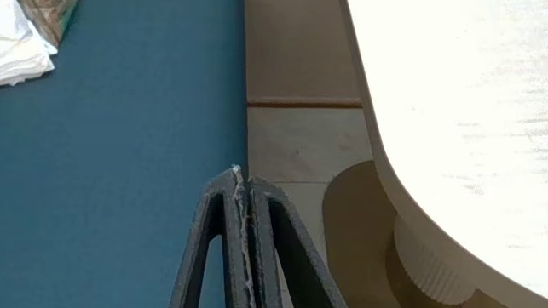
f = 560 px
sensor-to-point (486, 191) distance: 37.8 cm.
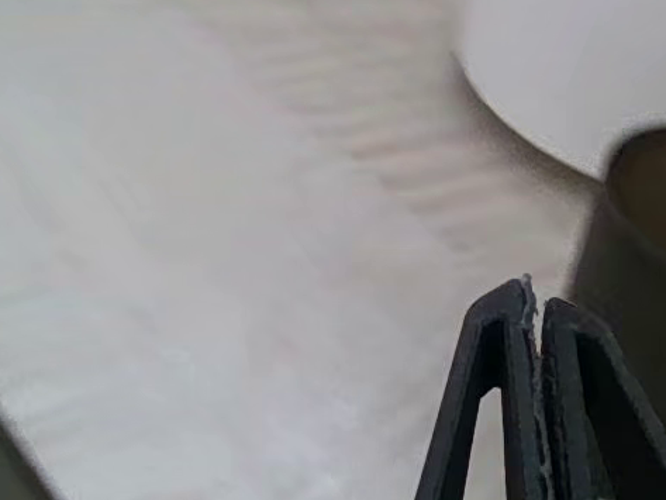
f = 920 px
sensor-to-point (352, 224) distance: 42.3 cm.
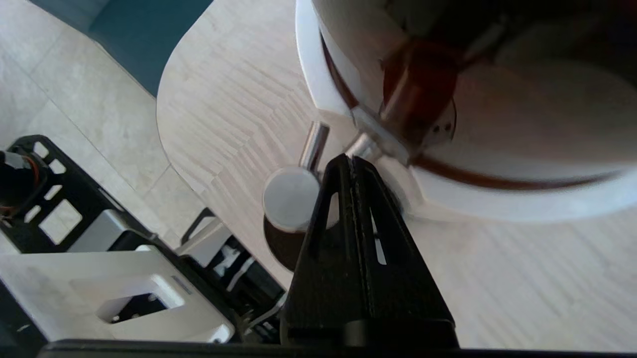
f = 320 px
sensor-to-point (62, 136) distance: 156.3 cm.
